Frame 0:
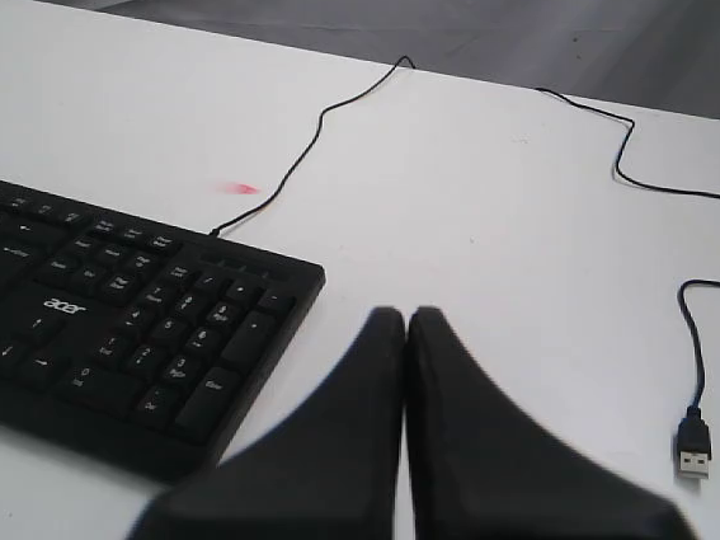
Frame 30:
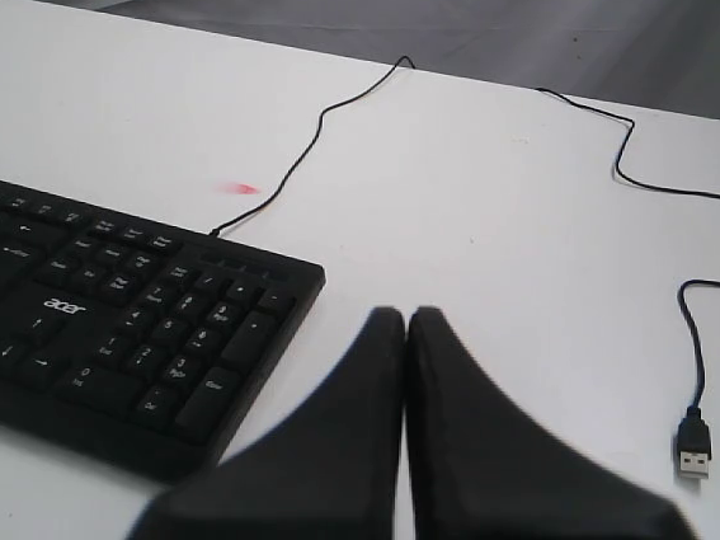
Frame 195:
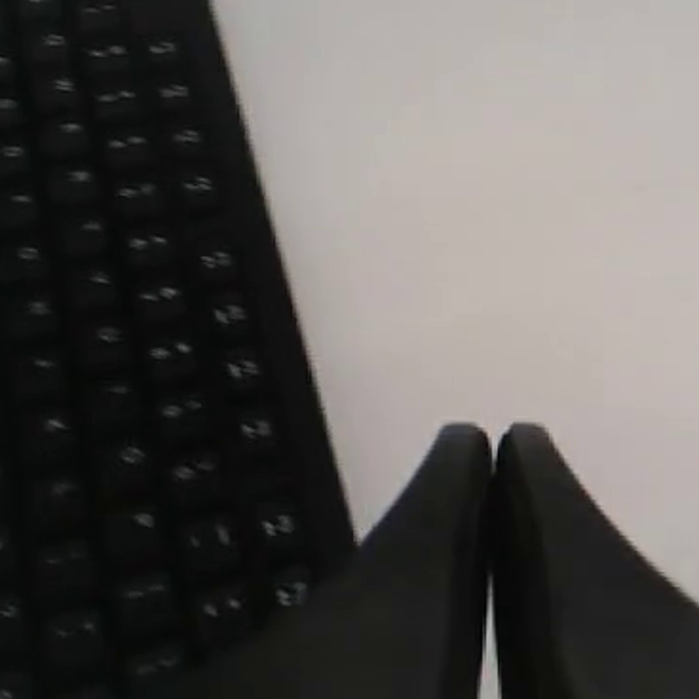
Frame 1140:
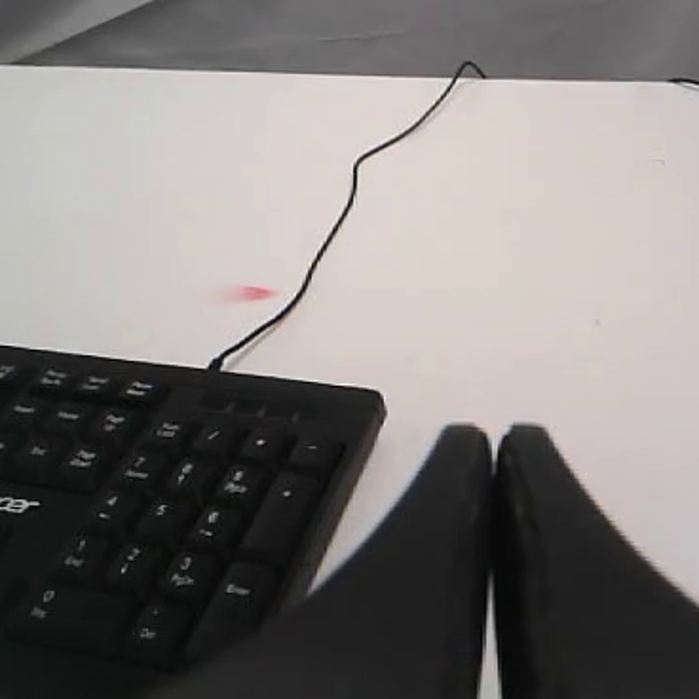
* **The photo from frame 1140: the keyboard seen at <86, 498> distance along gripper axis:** 18 cm
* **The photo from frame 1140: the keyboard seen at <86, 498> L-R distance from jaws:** 14 cm to the left
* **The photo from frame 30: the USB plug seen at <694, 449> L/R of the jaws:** Right
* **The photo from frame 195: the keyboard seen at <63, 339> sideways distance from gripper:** 13 cm to the left
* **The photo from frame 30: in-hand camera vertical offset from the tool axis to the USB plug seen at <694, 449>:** 14 cm down
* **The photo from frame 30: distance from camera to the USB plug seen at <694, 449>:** 31 cm
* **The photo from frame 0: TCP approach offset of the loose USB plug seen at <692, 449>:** 15 cm
